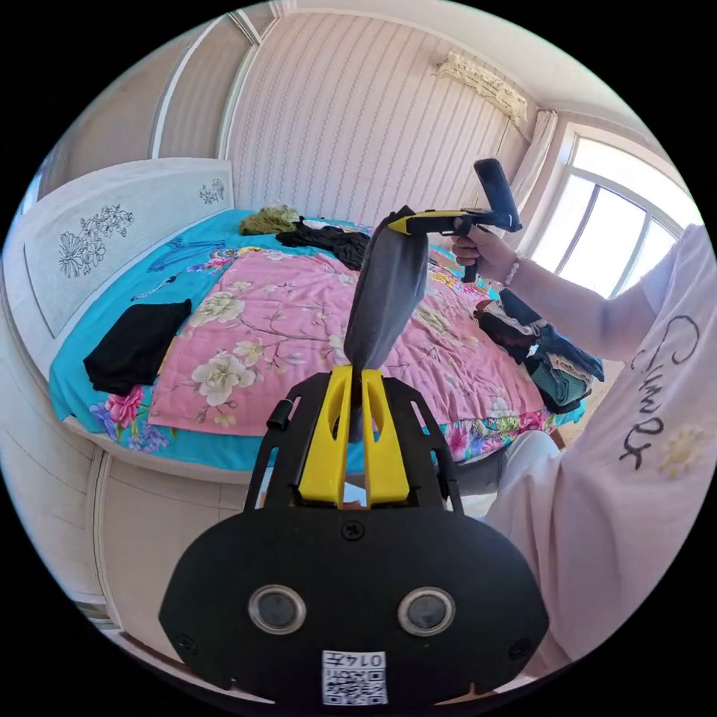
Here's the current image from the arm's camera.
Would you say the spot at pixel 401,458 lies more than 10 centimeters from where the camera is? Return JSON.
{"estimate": false}
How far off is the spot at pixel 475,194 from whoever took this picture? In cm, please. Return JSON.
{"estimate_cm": 157}
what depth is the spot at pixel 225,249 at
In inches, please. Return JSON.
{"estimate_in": 32}
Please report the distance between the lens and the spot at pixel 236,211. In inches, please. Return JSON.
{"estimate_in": 51}
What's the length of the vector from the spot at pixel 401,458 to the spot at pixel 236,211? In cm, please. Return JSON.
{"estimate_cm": 212}
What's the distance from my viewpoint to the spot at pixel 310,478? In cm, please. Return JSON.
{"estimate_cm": 6}
